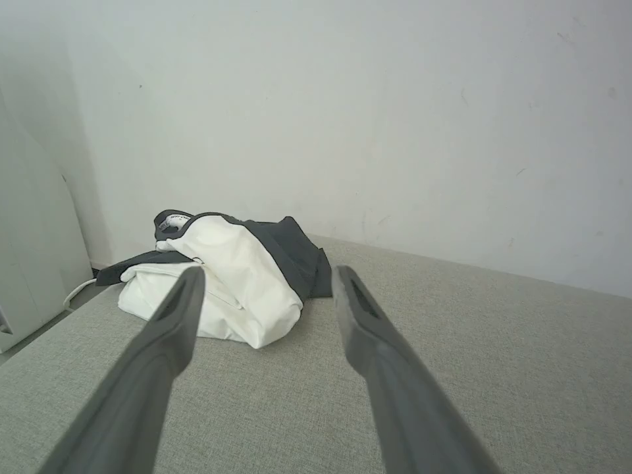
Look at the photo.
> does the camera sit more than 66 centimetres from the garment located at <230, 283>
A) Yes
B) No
B
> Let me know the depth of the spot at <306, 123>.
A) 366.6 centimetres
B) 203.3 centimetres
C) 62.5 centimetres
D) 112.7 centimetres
C
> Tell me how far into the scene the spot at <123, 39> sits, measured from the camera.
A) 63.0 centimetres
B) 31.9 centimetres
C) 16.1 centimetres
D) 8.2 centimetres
A
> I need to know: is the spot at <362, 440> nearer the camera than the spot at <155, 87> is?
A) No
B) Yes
B
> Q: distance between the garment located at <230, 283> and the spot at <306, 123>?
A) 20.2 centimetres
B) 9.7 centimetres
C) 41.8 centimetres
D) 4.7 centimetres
C
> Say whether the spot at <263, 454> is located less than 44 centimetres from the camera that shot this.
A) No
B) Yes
B
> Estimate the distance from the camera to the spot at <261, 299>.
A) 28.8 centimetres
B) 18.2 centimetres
A
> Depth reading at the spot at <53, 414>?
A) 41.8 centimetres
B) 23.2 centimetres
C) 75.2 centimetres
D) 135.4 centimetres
B
